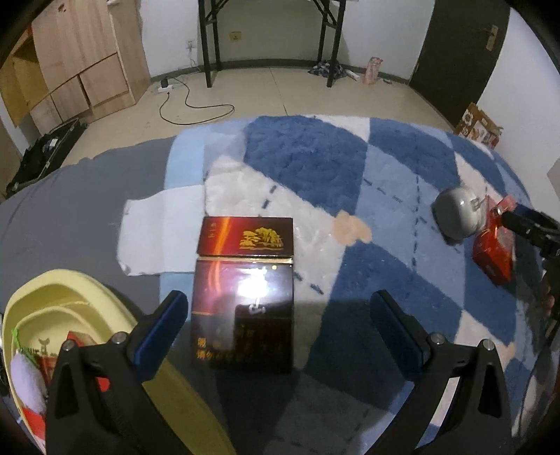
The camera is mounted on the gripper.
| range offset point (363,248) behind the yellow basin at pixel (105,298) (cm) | 5 |
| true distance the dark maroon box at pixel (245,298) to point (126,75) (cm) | 158 |
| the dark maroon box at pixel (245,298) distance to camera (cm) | 10 |
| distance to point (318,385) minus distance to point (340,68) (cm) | -118 |
